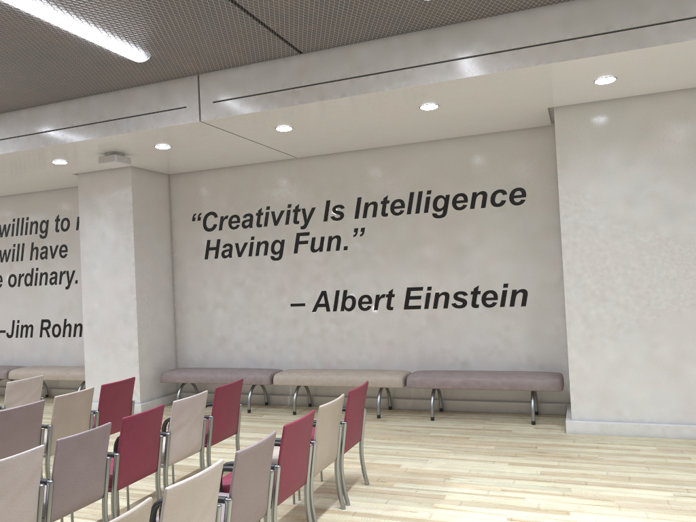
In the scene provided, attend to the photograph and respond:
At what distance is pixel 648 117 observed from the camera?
6.21 metres

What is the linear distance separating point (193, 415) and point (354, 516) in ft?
4.94

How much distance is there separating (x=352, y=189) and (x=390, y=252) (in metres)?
1.02

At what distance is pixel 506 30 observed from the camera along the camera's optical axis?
524cm

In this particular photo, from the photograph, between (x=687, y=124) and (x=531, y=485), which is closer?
(x=531, y=485)

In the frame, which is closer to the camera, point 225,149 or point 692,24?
point 692,24

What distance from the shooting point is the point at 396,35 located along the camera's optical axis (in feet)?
18.3

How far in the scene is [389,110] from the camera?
631 cm

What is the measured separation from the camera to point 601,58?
16.5ft

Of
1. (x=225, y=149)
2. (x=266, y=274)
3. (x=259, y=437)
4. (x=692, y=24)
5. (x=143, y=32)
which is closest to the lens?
(x=692, y=24)

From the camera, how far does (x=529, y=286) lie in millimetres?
7450

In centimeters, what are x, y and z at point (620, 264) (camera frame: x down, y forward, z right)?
(3, 630, 285)

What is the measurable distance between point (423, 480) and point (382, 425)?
201 centimetres

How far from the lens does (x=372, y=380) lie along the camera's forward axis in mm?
7575

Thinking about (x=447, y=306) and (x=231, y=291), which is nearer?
(x=447, y=306)

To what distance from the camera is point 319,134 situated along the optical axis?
7.20 metres

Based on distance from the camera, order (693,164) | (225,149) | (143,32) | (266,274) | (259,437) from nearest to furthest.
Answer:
(143,32)
(693,164)
(259,437)
(225,149)
(266,274)

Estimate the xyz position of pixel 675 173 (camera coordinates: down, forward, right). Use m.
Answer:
(-0.89, 6.12, 3.32)

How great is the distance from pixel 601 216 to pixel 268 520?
4.65 metres

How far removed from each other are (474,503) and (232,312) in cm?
524

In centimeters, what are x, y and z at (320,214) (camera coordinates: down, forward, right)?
(-66, 847, -39)

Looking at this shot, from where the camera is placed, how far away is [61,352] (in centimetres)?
1019

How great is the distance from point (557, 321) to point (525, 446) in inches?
73.5
